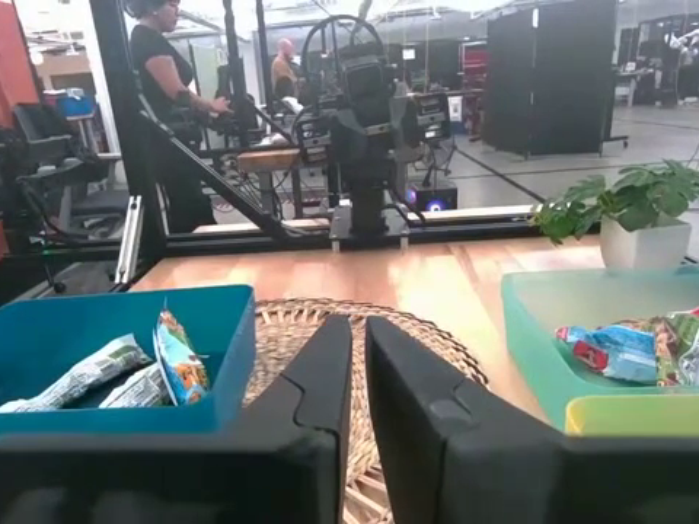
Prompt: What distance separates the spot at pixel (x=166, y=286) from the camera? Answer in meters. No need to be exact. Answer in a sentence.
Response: The depth is 0.66 meters.

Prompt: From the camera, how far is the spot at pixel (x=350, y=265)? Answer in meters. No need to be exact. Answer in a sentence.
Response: The spot at pixel (x=350, y=265) sits about 0.68 meters away.

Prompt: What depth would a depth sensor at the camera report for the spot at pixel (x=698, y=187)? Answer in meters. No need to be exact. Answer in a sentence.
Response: The spot at pixel (x=698, y=187) sits about 0.52 meters away.

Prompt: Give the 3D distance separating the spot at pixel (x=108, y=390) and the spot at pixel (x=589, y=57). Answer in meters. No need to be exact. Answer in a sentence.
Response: I get 5.01 meters.

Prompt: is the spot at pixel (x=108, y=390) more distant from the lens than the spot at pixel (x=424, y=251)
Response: Nope.

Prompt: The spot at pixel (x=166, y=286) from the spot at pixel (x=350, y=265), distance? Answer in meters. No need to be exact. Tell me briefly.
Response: Just about 0.27 meters.

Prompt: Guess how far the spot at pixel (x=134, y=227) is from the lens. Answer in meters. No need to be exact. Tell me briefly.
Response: About 0.71 meters.

